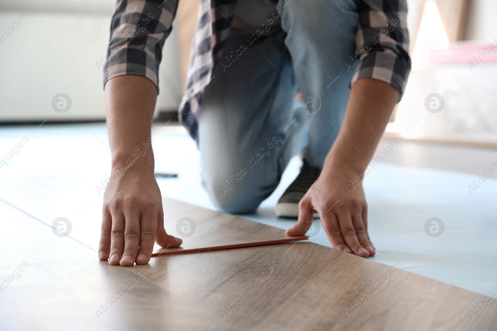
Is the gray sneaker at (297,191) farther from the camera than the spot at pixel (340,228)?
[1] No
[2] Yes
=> 2
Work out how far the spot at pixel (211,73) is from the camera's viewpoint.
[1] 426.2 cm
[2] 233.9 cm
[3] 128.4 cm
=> 3
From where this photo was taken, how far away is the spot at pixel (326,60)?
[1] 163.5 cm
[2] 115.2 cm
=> 2
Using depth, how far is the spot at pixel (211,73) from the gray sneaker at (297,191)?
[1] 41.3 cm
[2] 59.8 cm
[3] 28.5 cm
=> 3
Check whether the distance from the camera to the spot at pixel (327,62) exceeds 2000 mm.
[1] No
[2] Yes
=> 1
